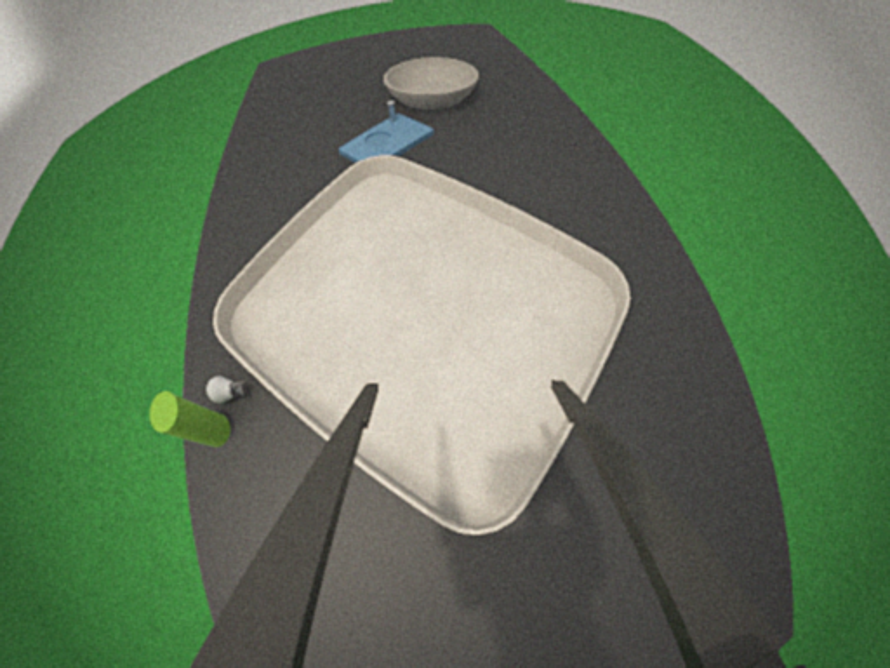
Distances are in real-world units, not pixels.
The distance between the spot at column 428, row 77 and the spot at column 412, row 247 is 38.3 cm.
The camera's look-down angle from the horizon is 66 degrees.
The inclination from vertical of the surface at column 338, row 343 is 90 degrees.
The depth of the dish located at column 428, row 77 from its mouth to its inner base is 3.8 cm.
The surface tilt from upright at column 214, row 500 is 90 degrees.
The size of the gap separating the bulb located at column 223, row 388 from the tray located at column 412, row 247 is 1.2 cm.
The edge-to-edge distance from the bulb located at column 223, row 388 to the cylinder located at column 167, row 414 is 0.9 cm.
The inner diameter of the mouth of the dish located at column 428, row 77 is 13.9 cm.
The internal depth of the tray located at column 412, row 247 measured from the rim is 2.8 cm.
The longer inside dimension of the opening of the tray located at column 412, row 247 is 32.7 cm.
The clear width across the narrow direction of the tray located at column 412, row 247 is 27.1 cm.
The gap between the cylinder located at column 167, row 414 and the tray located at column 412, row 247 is 5.4 cm.
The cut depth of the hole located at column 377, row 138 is 0.5 cm.
